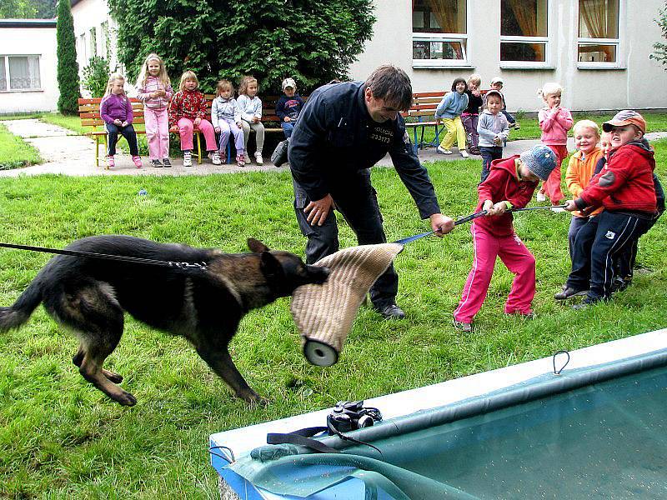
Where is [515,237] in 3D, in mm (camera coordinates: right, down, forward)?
(1465, -97, 5402)

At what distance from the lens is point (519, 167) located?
5062 millimetres

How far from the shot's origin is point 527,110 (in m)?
20.0

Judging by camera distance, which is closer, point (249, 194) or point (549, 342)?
point (549, 342)

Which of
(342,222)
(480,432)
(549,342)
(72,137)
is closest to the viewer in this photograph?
(480,432)

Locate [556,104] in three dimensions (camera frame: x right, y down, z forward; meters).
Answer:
(3.18, -2.07, 9.57)

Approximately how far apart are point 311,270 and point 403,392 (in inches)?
37.9

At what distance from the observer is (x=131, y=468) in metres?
3.36

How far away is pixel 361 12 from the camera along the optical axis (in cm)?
1305

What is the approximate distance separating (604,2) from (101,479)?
72.0 feet

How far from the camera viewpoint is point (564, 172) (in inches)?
422

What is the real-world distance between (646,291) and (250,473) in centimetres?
477

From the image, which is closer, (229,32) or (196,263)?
(196,263)

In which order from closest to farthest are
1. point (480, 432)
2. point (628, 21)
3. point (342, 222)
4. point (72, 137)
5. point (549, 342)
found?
1. point (480, 432)
2. point (549, 342)
3. point (342, 222)
4. point (72, 137)
5. point (628, 21)

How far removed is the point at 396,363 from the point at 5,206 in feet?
17.6

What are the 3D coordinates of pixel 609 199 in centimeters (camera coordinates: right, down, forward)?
(234, -43, 571)

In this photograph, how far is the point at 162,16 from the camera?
11578 millimetres

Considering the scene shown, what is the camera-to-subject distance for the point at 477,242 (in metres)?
5.31

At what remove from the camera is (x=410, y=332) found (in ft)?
16.9

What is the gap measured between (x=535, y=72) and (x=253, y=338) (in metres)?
17.4

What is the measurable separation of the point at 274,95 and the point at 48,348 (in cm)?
856

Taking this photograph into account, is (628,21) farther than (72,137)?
Yes

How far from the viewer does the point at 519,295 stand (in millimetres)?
5531
